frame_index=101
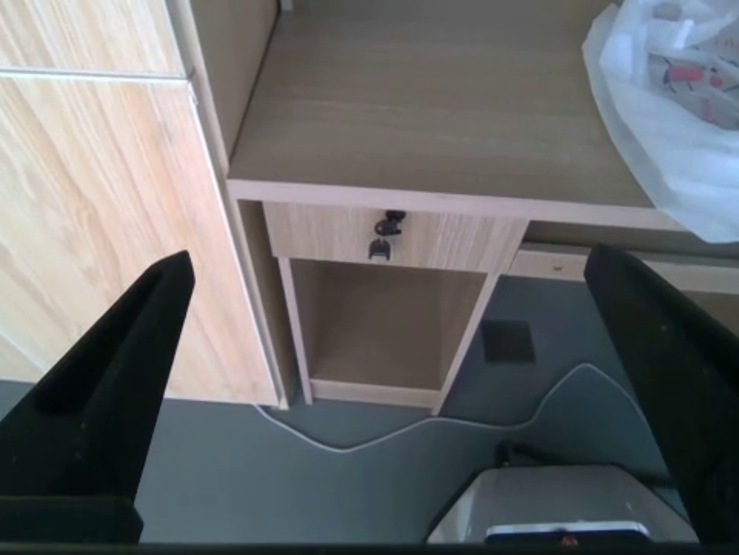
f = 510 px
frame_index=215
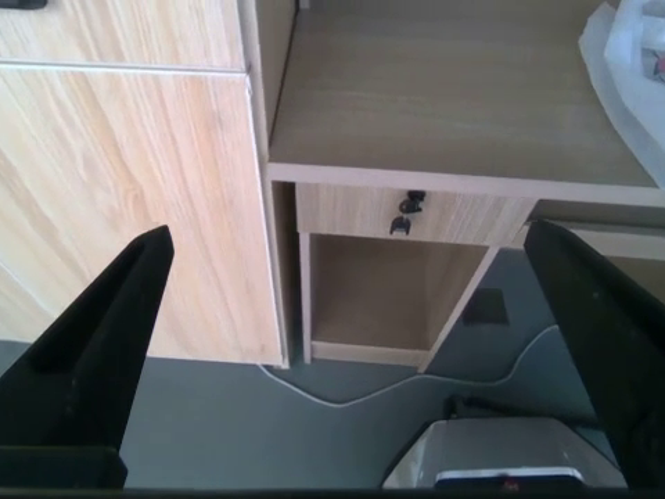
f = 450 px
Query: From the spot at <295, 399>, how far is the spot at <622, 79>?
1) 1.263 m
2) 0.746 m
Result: 2
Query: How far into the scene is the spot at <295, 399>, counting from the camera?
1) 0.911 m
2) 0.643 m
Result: 1
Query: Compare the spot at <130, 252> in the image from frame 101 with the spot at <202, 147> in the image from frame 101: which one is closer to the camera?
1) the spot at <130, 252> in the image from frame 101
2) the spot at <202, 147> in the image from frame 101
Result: 2
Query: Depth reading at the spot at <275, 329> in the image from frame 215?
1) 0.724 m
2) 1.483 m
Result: 1
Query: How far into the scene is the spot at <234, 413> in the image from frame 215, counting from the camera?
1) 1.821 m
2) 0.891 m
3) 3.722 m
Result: 2
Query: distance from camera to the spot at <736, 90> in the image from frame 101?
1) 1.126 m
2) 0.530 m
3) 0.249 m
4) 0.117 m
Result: 2
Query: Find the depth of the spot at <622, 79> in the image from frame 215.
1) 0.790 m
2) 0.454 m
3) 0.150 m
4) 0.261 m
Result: 2
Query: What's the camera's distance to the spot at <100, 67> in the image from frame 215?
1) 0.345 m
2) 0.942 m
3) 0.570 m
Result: 1
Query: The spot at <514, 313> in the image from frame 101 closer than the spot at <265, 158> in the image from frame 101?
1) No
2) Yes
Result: 1
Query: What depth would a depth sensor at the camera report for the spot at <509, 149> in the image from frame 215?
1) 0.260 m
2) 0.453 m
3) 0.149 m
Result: 2
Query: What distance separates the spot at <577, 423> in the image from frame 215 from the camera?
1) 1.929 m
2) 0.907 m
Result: 2
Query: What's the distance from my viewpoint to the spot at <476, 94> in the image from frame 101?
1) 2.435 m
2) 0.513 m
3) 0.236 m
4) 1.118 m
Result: 2
